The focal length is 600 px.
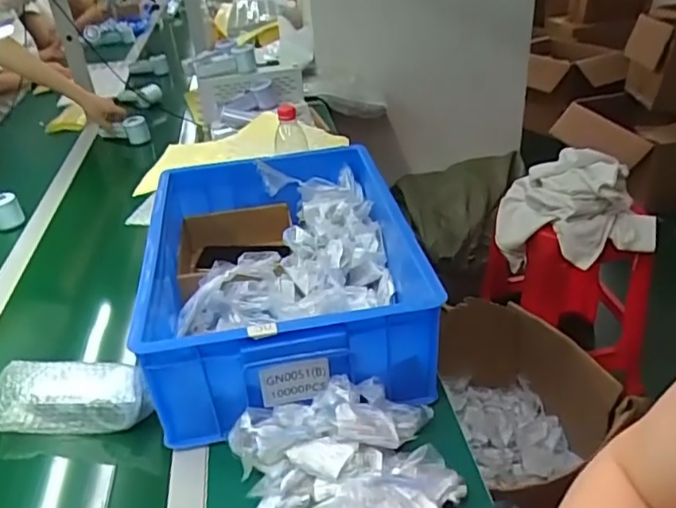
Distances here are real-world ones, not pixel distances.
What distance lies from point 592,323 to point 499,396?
0.683m

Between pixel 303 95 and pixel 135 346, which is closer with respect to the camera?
pixel 135 346

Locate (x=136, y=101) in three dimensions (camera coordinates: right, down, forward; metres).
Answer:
(-0.588, -0.444, 1.752)

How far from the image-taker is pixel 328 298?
2.591 ft

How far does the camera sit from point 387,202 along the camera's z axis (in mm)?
887

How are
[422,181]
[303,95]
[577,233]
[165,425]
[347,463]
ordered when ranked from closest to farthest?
1. [347,463]
2. [165,425]
3. [577,233]
4. [303,95]
5. [422,181]

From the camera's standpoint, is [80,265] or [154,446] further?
[80,265]

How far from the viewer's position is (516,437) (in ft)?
4.701

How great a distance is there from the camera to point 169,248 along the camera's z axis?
0.888 meters

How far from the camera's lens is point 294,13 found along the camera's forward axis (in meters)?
1.871

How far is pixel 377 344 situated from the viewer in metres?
0.680

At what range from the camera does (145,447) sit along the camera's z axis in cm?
76.6

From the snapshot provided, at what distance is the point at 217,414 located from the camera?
700 millimetres

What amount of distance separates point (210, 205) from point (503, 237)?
762 millimetres

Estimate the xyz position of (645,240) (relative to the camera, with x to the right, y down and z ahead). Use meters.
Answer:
(0.695, -0.030, 1.359)

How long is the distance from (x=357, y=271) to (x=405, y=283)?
2.83 inches

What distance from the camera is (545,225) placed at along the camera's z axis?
55.79 inches

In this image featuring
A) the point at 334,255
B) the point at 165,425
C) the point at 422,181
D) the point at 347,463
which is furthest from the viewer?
the point at 422,181

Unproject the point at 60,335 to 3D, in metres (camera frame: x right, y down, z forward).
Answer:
(-0.752, 0.221, 1.626)

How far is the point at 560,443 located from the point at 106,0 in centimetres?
235.9

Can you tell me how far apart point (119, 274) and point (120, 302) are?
0.273ft

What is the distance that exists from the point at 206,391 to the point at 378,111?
3.982 feet

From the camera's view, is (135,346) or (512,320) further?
(512,320)
